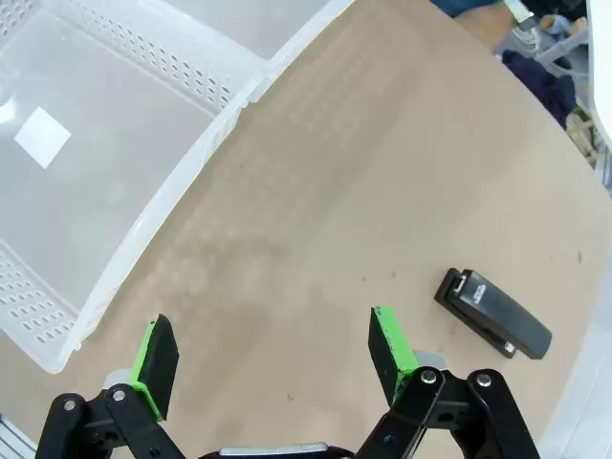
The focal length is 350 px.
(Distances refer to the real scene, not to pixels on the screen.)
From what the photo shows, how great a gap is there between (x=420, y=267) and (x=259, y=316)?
0.137m

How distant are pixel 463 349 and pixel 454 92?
25.2 centimetres

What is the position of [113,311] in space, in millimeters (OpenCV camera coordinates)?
(-138, 54, 217)

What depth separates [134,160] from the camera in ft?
0.751

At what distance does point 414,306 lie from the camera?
0.893 ft

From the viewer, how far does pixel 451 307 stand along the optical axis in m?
0.266

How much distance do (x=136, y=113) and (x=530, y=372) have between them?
451mm

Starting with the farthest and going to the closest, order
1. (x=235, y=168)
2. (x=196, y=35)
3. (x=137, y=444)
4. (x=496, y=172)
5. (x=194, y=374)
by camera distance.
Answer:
(x=496, y=172)
(x=235, y=168)
(x=194, y=374)
(x=196, y=35)
(x=137, y=444)

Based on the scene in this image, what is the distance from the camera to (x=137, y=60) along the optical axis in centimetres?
23.2

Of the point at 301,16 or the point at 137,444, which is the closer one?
the point at 137,444

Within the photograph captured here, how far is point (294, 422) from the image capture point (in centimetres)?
23.9

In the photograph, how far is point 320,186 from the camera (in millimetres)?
264

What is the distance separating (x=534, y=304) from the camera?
1.011ft

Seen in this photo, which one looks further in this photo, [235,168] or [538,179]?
[538,179]

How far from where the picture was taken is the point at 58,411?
78mm

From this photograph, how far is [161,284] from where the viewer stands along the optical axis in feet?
0.748

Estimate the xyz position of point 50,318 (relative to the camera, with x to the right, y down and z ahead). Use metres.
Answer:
(-0.166, 0.053, 0.176)

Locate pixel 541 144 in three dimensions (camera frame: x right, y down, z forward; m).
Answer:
(0.283, -0.110, 0.338)

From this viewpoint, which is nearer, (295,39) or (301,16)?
(295,39)

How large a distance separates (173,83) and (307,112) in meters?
0.110

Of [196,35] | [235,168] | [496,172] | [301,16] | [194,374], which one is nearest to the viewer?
[196,35]

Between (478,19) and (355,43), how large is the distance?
0.229m

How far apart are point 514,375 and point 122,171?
0.406 meters
